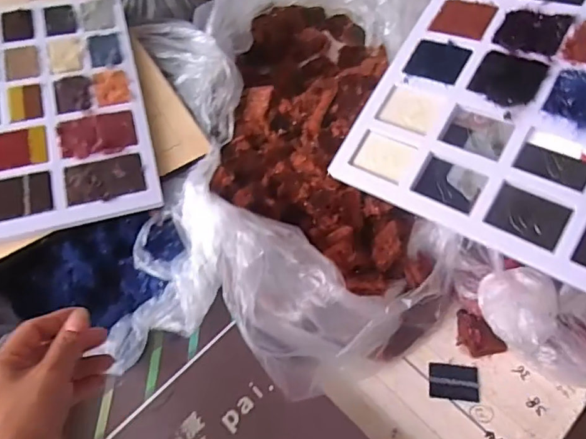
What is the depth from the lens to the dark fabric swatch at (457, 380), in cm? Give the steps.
Edge pixels: (428, 379), (479, 385)
Physical size parallel to the image plane ≈ 5.9 cm
Size in pixels = sqrt((479 - 428)^2 + (385 - 379)^2) = 51 px
Focal length ≈ 500 px
Distance = focal length * physical size / size in pixels = 500 * 5.9 / 51 = 57.8 cm
